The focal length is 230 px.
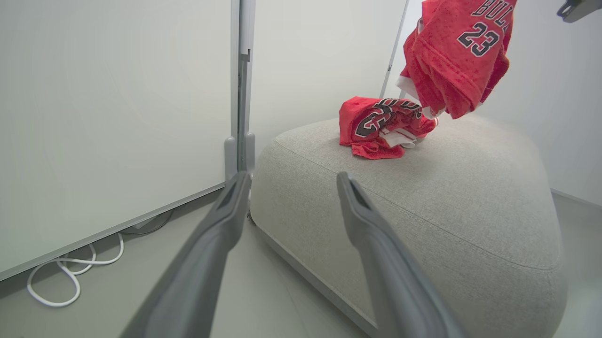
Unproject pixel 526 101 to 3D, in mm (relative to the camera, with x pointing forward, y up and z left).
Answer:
(994, 274, -1020)

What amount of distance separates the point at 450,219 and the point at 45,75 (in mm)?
680

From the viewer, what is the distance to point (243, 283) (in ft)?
1.80

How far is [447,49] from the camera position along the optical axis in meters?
0.26

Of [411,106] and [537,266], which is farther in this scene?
[411,106]

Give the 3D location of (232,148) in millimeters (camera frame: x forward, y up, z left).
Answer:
(746, 43, 222)

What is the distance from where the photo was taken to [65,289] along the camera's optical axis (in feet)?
1.54

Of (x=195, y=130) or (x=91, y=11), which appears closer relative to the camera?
(x=91, y=11)

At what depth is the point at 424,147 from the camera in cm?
47.0

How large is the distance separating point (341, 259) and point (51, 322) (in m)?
0.58

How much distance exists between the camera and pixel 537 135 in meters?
1.00

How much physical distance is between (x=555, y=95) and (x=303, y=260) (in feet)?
4.18

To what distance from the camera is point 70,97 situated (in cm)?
40.4

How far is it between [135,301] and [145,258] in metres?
0.11

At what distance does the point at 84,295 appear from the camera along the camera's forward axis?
0.47m

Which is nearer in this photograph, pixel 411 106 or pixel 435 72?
pixel 435 72

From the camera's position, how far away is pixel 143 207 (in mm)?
595

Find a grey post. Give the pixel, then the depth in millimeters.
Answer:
(240, 94), 699 millimeters
